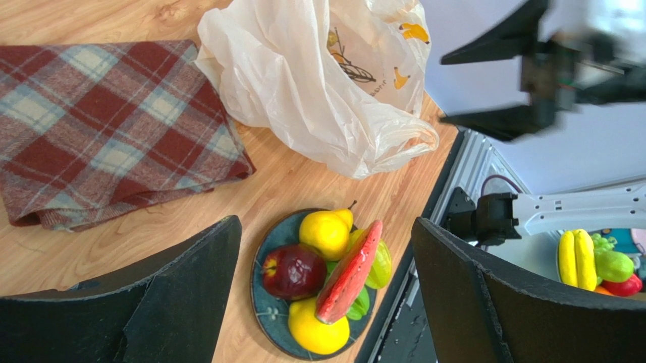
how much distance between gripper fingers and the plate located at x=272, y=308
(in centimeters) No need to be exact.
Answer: 33 centimeters
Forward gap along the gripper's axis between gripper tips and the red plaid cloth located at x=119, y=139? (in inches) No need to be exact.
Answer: 8 inches
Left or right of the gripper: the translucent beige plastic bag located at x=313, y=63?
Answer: left
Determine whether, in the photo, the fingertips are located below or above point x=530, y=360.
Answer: above
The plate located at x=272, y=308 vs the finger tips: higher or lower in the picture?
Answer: lower
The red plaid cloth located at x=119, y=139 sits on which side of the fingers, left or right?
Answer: left
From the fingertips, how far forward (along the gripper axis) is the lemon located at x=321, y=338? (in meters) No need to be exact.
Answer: 0.03 meters
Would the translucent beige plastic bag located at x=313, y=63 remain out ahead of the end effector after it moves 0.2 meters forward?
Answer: yes
